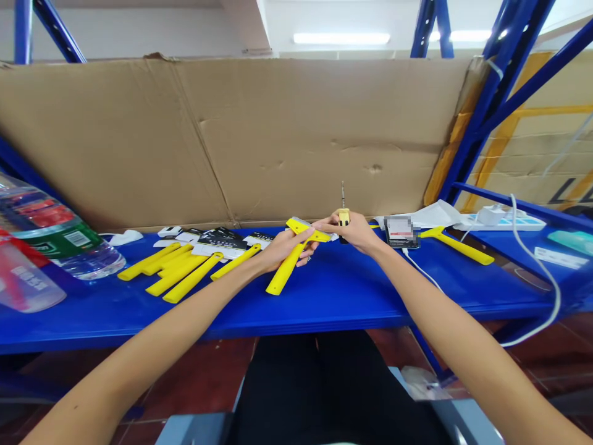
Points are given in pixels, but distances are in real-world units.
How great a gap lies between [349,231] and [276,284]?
19.5cm

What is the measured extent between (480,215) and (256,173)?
67.4cm

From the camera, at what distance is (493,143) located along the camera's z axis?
47.4 cm

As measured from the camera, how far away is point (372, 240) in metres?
0.361

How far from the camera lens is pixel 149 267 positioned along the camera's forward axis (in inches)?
19.09

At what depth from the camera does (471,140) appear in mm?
447

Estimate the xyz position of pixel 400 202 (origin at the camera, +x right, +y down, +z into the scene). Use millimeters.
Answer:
(354, -89, 628)

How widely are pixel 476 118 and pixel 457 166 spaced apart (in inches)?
5.67

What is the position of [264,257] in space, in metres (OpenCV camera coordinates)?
(-0.060, 0.087, 0.378)

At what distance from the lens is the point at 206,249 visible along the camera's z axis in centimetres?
49.5

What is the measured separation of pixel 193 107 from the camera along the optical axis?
0.464 meters

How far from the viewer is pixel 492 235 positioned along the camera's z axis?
1.802 ft

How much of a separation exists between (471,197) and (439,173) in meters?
0.194

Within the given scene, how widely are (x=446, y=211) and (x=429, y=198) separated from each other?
78 mm

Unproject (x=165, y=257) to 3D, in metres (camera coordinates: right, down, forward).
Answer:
(-0.320, 0.114, 0.515)

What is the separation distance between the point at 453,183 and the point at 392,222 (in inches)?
8.98

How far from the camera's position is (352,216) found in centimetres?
39.7

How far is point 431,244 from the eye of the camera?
0.530 m
